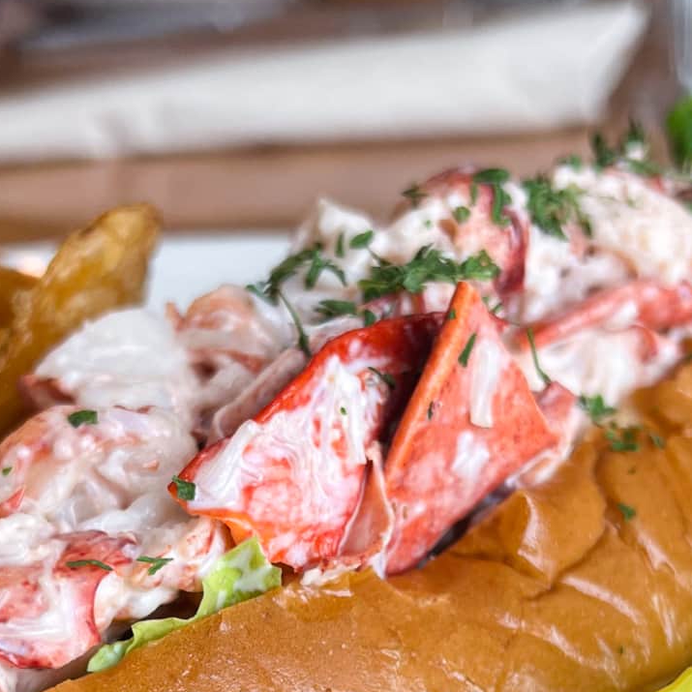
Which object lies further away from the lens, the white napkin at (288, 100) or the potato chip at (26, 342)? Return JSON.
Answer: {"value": "white napkin"}
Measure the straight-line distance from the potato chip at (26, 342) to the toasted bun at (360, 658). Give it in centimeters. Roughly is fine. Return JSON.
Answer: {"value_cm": 6}
